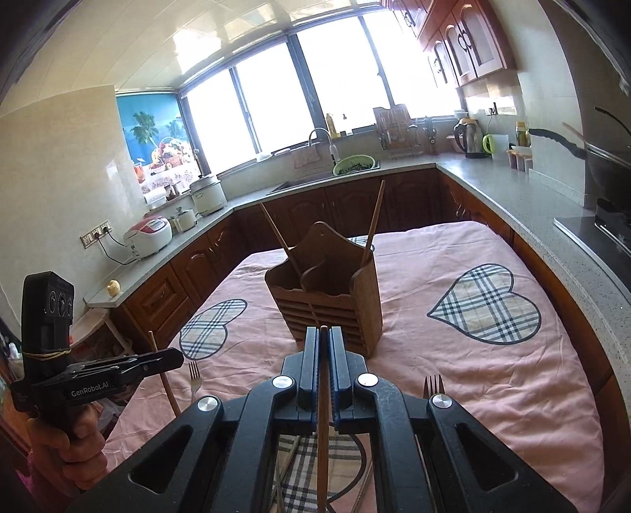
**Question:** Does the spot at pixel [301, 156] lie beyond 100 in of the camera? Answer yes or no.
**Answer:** no

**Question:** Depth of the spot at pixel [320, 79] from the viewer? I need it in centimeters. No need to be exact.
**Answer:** I'd say 167 cm.

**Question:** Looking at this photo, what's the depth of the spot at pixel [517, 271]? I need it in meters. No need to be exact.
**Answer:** The spot at pixel [517, 271] sits about 0.36 m away.

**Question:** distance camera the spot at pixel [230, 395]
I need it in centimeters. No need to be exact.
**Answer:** 33 cm, roughly.

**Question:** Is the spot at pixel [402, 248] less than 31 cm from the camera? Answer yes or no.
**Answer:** no

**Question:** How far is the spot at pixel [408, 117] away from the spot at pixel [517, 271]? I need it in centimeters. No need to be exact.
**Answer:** roughly 163 cm

